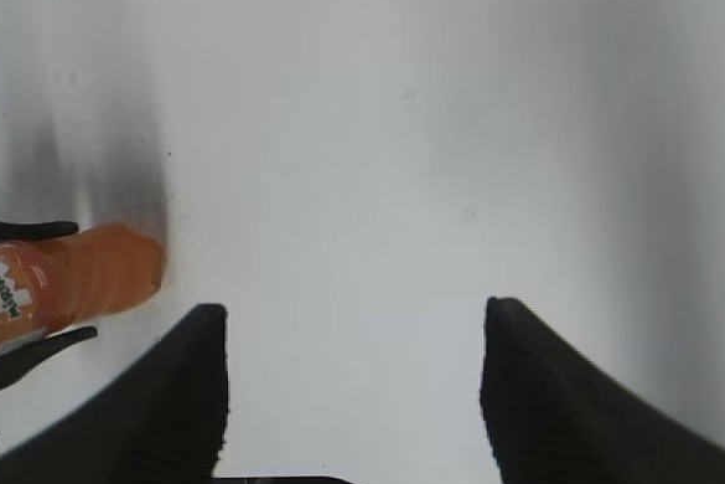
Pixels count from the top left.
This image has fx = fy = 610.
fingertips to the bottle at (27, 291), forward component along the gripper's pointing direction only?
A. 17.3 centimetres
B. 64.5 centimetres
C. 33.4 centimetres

A

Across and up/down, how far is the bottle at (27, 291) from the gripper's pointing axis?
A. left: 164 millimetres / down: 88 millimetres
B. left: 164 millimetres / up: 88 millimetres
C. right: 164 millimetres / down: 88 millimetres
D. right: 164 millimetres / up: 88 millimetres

A

